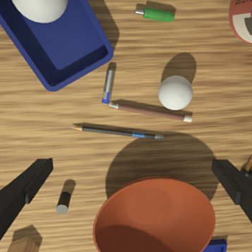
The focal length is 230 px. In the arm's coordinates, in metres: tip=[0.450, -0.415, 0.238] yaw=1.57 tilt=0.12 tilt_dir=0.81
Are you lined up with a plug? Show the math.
Plug: at (156, 15)
Going straight down, the gripper lands at: (120, 96)
Error right in the image ≈ 0.042 m
Error up in the image ≈ 0.098 m
Image right, in the arm's axes = (cos(yaw), sin(yaw)) = (cos(1.57), sin(1.57)) = (0.001, 1.000)
Image up, in the arm's axes = (-sin(yaw), cos(yaw)) = (-1.000, 0.001)
Move = error right * image right + error up * image up = 0.042 * (0.001, 1.000) + 0.098 * (-1.000, 0.001) = (-0.098, 0.042) m
New position = tip + move = (0.450, -0.415) + (-0.098, 0.042) = (0.352, -0.373) m
Length of the move = sqrt((-0.098)^2 + 0.042^2) = 0.107 m
Lined up (within 0.02 m)? 0.107 >= 0.02, so no
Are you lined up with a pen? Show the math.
Pen: at (152, 112)
Going straight down, the gripper lands at: (120, 96)
Error right in the image ≈ 0.042 m
Error up in the image ≈ -0.021 m
Image right, in the arm's axes = (cos(yaw), sin(yaw)) = (cos(1.57), sin(1.57)) = (0.001, 1.000)
Image up, in the arm's axes = (-sin(yaw), cos(yaw)) = (-1.000, 0.001)
Move = error right * image right + error up * image up = 0.042 * (0.001, 1.000) + (-0.021) * (-1.000, 0.001) = (0.021, 0.042) m
New position = tip + move = (0.450, -0.415) + (0.021, 0.042) = (0.471, -0.373) m
Length of the move = sqrt(0.021^2 + 0.042^2) = 0.047 m
Lined up (within 0.02 m)? 0.047 >= 0.02, so no
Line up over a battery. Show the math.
Battery: at (108, 85)
Going straight down, the gripper lands at: (120, 96)
Error right in the image ≈ -0.016 m
Error up in the image ≈ 0.017 m
Image right, in the arm's axes = (cos(yaw), sin(yaw)) = (cos(1.57), sin(1.57)) = (0.001, 1.000)
Image up, in the arm's axes = (-sin(yaw), cos(yaw)) = (-1.000, 0.001)
Move = error right * image right + error up * image up = -0.016 * (0.001, 1.000) + 0.017 * (-1.000, 0.001) = (-0.017, -0.016) m
New position = tip + move = (0.450, -0.415) + (-0.017, -0.016) = (0.433, -0.431) m
Length of the move = sqrt((-0.017)^2 + (-0.016)^2) = 0.023 m
Already lined up (within 0.02 m)? 0.023 >= 0.02, so no
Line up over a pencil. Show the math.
Pencil: at (119, 132)
Going straight down, the gripper lands at: (120, 96)
Error right in the image ≈ -0.002 m
Error up in the image ≈ -0.050 m
Image right, in the arm's axes = (cos(yaw), sin(yaw)) = (cos(1.57), sin(1.57)) = (0.001, 1.000)
Image up, in the arm's axes = (-sin(yaw), cos(yaw)) = (-1.000, 0.001)
Move = error right * image right + error up * image up = -0.002 * (0.001, 1.000) + (-0.050) * (-1.000, 0.001) = (0.050, -0.002) m
New position = tip + move = (0.450, -0.415) + (0.050, -0.002) = (0.500, -0.417) m
Length of the move = sqrt(0.050^2 + (-0.002)^2) = 0.050 m
Already lined up (within 0.02 m)? 0.050 >= 0.02, so no
